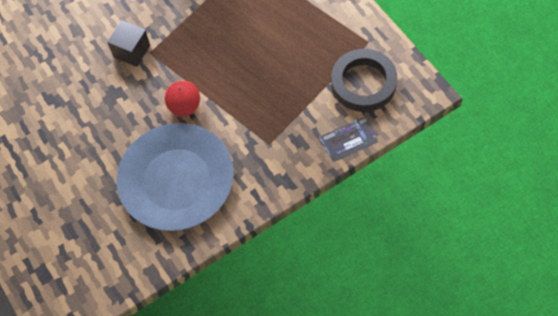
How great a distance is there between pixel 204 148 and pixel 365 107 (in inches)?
11.19

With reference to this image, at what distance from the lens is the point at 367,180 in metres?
2.358

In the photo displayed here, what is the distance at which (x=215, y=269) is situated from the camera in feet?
7.435

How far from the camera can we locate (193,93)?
4.831ft

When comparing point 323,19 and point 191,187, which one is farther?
point 323,19

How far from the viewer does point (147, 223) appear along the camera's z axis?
55.22 inches

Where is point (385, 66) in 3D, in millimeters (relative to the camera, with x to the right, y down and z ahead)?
(184, -158, 1504)

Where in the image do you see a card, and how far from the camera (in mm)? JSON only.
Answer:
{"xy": [348, 139], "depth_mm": 1472}

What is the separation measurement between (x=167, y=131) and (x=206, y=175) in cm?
10.6

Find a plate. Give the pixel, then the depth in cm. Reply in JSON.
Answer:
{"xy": [175, 177], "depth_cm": 145.4}

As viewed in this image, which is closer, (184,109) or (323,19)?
(184,109)

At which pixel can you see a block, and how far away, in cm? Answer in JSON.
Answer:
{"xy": [129, 43], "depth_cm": 152.2}

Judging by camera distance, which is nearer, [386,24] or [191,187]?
[191,187]

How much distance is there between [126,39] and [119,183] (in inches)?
10.64

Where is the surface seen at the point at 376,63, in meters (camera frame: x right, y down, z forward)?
(0.169, -0.165, 1.518)

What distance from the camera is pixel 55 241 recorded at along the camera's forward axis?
4.651 ft

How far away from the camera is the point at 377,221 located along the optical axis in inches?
90.69

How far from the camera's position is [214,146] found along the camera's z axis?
1.463 m

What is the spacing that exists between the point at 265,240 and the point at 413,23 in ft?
2.629

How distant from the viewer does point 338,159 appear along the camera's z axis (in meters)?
1.457
